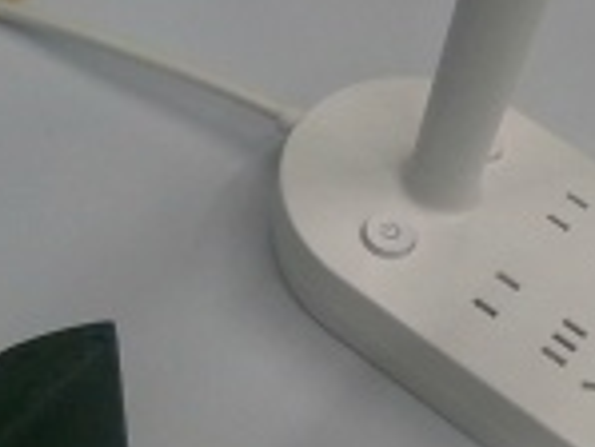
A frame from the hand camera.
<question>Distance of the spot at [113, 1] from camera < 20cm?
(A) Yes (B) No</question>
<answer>B</answer>
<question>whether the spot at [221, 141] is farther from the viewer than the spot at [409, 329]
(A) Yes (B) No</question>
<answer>A</answer>
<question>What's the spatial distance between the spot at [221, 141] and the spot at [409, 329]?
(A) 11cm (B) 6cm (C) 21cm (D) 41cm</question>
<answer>A</answer>
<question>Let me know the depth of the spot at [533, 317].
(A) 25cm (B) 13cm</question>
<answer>A</answer>
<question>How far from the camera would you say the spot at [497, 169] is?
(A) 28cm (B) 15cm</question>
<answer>A</answer>
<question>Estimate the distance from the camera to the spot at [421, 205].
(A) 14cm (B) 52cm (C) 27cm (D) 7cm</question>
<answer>C</answer>
